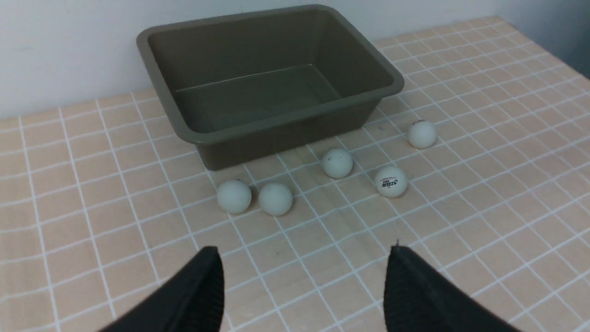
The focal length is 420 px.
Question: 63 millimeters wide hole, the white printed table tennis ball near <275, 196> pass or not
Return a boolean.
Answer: True

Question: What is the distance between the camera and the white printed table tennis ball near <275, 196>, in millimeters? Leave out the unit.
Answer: 470

